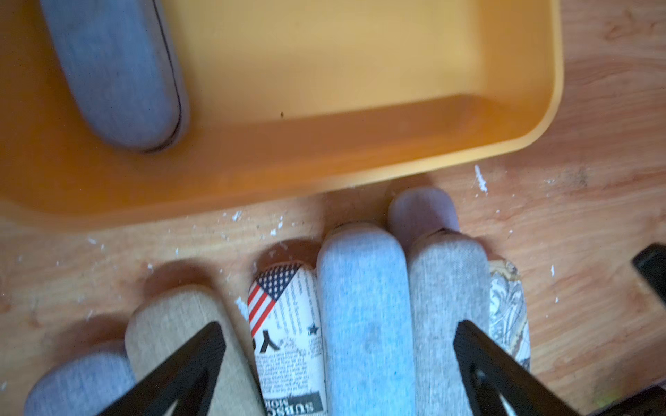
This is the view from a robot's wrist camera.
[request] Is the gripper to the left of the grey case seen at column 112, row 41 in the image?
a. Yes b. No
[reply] b.
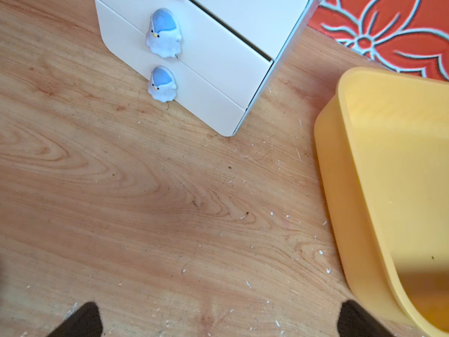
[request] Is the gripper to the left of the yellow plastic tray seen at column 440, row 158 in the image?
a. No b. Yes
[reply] b.
